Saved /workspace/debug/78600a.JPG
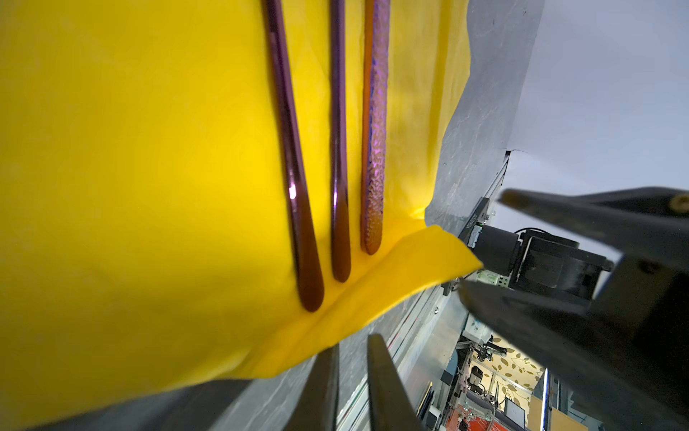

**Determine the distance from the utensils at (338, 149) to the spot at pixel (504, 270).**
It's about 0.354 m.

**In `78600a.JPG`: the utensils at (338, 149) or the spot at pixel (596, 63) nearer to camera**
The utensils at (338, 149) sits closer.

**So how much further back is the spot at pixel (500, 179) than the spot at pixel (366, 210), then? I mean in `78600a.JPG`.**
My estimate is 0.450 m.

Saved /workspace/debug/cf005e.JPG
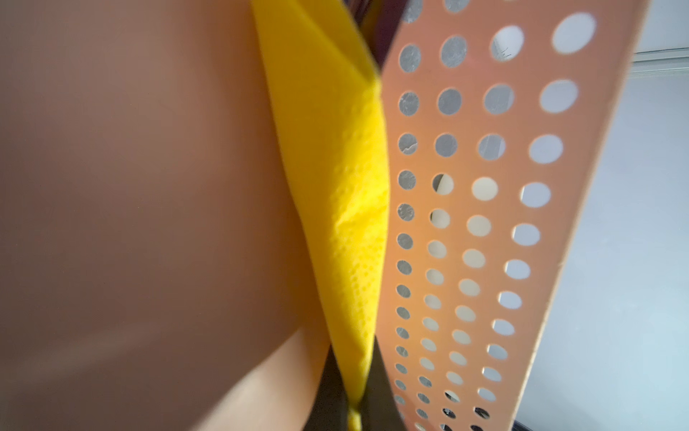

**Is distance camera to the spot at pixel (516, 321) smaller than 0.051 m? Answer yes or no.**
no

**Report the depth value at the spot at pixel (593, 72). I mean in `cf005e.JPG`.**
It's roughly 0.061 m from the lens.

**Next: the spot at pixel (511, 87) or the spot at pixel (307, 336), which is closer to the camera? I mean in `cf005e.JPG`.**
Should be the spot at pixel (511, 87).

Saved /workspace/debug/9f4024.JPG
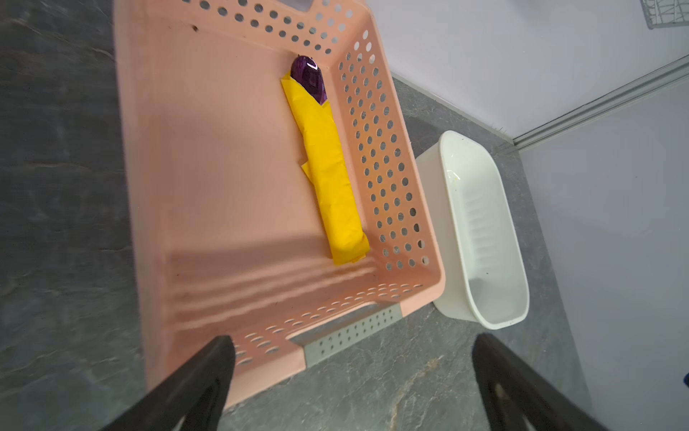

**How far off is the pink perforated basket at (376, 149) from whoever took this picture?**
The depth is 0.270 m.

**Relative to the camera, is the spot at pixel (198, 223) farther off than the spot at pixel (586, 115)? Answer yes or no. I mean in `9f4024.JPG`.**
no

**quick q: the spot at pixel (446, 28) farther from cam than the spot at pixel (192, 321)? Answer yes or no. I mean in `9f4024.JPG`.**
yes

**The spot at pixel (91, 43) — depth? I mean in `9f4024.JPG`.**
The depth is 0.175 m.

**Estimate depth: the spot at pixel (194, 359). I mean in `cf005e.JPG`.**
Close to 0.064 m.

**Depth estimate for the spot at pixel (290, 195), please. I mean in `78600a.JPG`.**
Maybe 0.075 m.

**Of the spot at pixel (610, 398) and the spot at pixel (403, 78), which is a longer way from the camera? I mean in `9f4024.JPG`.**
That would be the spot at pixel (610, 398).

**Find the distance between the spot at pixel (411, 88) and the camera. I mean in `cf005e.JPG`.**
I'd estimate 0.084 m.

